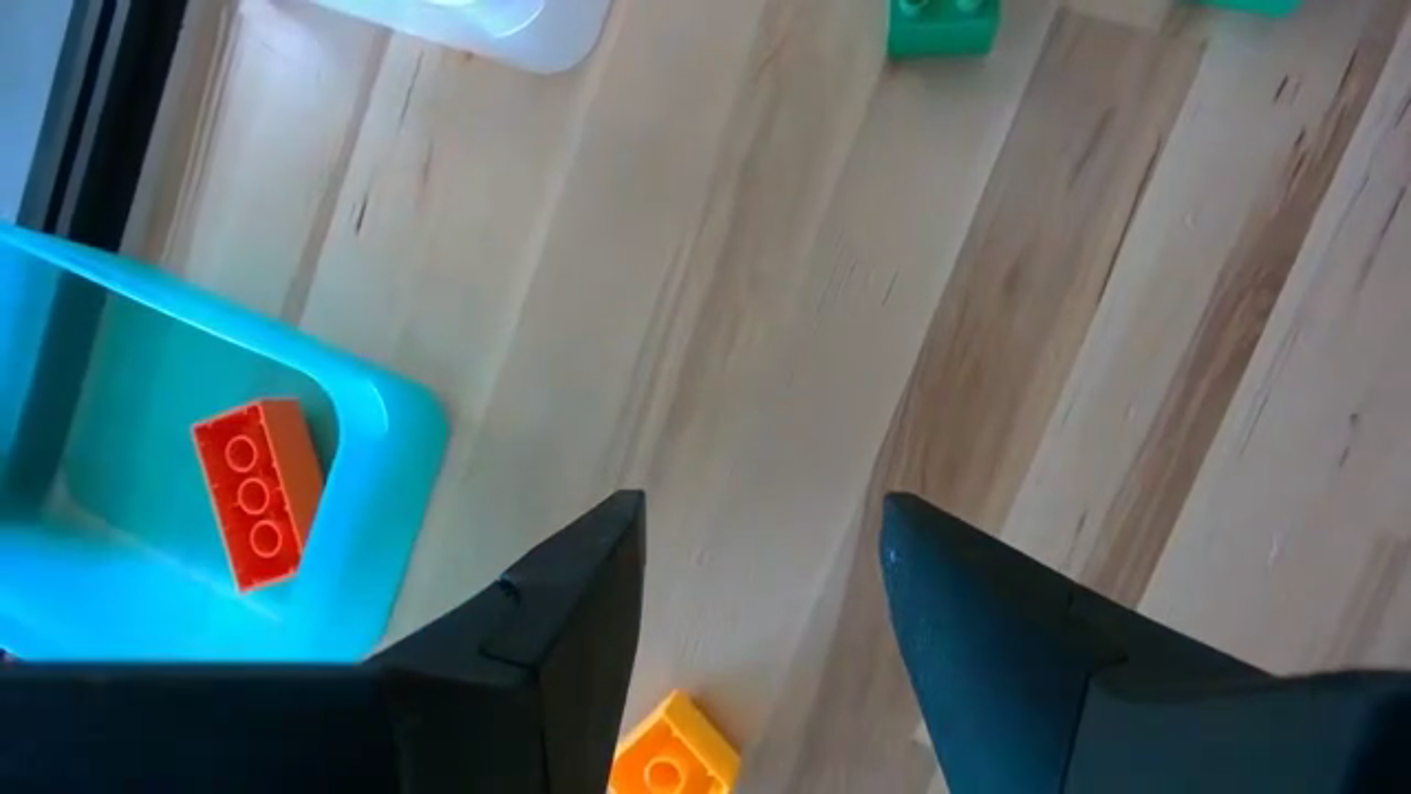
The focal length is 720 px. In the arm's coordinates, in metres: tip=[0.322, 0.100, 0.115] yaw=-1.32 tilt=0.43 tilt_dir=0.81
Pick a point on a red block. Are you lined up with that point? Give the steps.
Red block: pixel (254, 490)
Spot straight below the gripper: (835, 468)
Error right in the image ≈ -0.207 m
Error up in the image ≈ -0.010 m
Image right, in the arm's axes = (cos(yaw), sin(yaw)) = (cos(-1.32), sin(-1.32)) = (0.248, -0.969)
Image up, in the arm's axes = (-sin(yaw), cos(yaw)) = (0.969, 0.248)
Move = error right × image right + error up × image up = -0.207 × (0.248, -0.969) + (-0.010) × (0.969, 0.248) = (-0.061, 0.198) m
Target = tip + move = (0.322, 0.100) + (-0.061, 0.198) = (0.261, 0.298) m
Distance to move = √((-0.061)² + 0.198²) = 0.207 m
Lined up (within 0.02 m)? 0.207 ≥ 0.02, so no
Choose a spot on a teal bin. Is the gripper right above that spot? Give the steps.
Teal bin: pixel (133, 398)
Spot straight below the gripper: (835, 468)
Error right in the image ≈ -0.287 m
Error up in the image ≈ 0.025 m
Image right, in the arm's axes = (cos(yaw), sin(yaw)) = (cos(-1.32), sin(-1.32)) = (0.248, -0.969)
Image up, in the arm's axes = (-sin(yaw), cos(yaw)) = (0.969, 0.248)
Move = error right × image right + error up × image up = -0.287 × (0.248, -0.969) + 0.025 × (0.969, 0.248) = (-0.047, 0.284) m
Target = tip + move = (0.322, 0.100) + (-0.047, 0.284) = (0.275, 0.384) m
Distance to move = √((-0.047)² + 0.284²) = 0.288 m
Lined up (within 0.02 m)? 0.288 ≥ 0.02, so no
